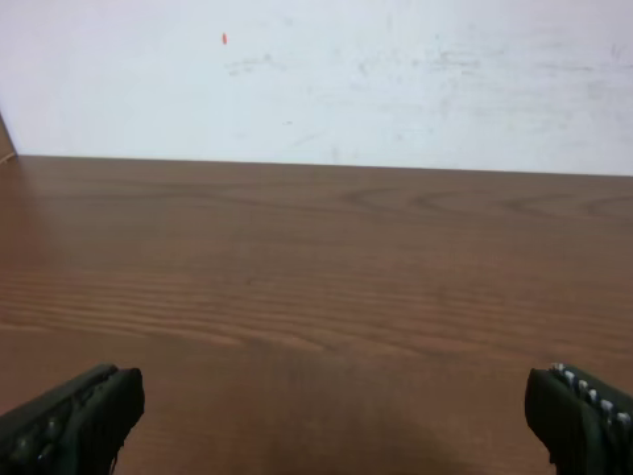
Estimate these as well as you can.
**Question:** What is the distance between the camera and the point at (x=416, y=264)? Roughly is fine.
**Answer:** Approximately 41cm.

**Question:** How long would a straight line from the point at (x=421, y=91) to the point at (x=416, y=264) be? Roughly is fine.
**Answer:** Approximately 26cm.

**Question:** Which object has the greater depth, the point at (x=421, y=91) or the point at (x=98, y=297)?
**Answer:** The point at (x=421, y=91).

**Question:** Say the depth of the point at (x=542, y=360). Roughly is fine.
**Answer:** Approximately 31cm.

